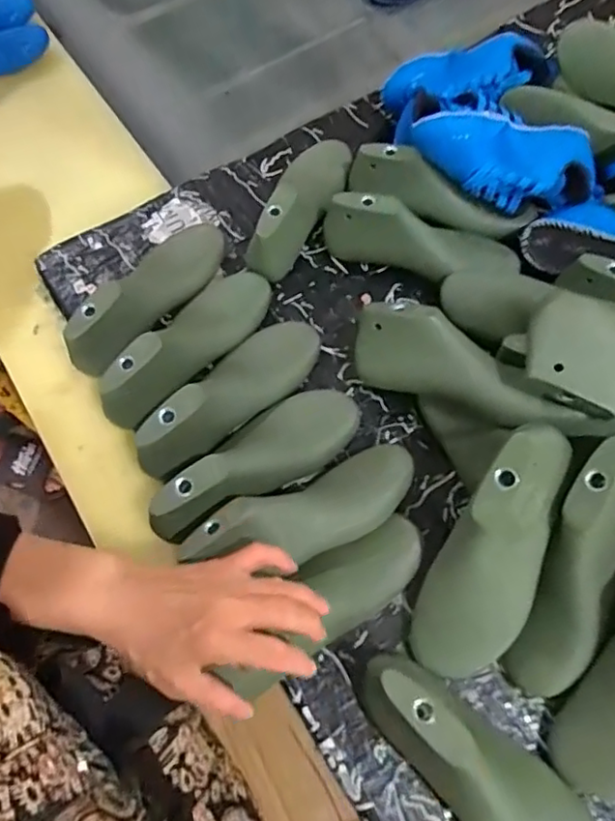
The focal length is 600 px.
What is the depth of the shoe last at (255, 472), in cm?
52.9
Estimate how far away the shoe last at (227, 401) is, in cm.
55.8
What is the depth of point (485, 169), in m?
0.59
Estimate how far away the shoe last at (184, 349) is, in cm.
58.9
